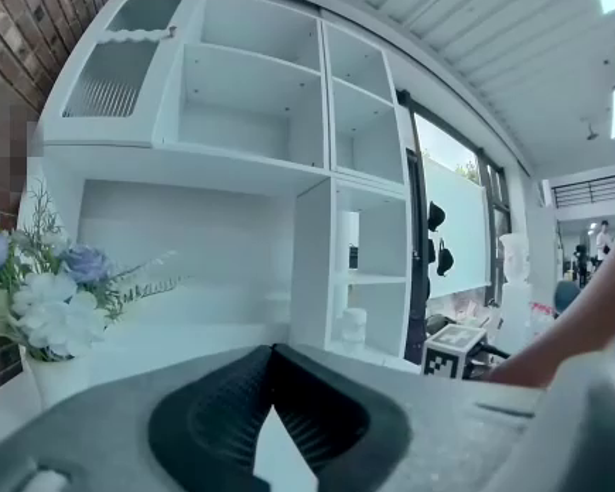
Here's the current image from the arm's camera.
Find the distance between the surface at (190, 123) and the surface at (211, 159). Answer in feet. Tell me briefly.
Around 1.1 feet.

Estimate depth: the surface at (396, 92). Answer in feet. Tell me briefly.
Somewhere near 5.7 feet.

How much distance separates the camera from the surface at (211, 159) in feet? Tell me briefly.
About 1.3 feet from the camera.

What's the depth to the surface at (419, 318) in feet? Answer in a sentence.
It's 4.6 feet away.

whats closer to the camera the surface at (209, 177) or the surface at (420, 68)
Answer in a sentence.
That would be the surface at (209, 177).

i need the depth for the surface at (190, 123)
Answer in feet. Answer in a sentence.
It's 1.9 feet away.

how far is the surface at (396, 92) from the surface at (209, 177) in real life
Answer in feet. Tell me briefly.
Looks like 6.8 feet.

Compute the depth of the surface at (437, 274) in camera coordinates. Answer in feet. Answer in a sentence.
I'd say 5.9 feet.

